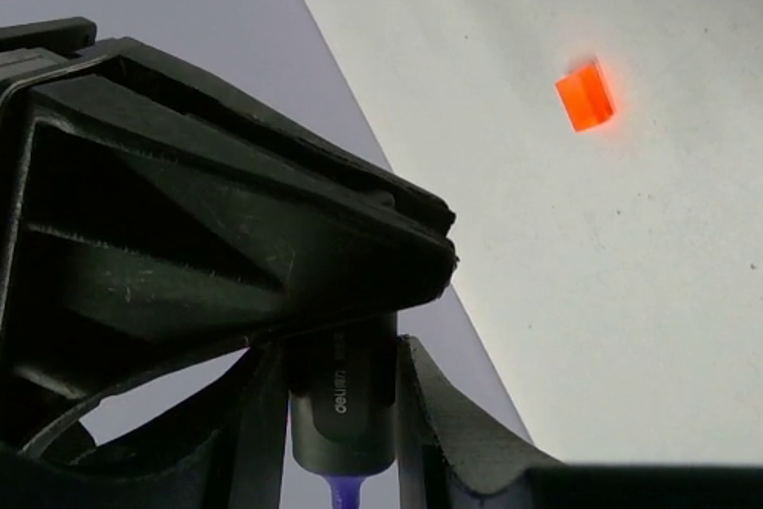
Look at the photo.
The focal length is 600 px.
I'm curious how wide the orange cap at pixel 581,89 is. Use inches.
I'd say 0.9in.
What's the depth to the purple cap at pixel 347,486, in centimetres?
Roughly 15.0cm.
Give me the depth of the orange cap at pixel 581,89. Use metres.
0.320m or so.
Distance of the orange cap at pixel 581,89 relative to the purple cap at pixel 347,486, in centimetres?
About 25.8cm, straight-line.
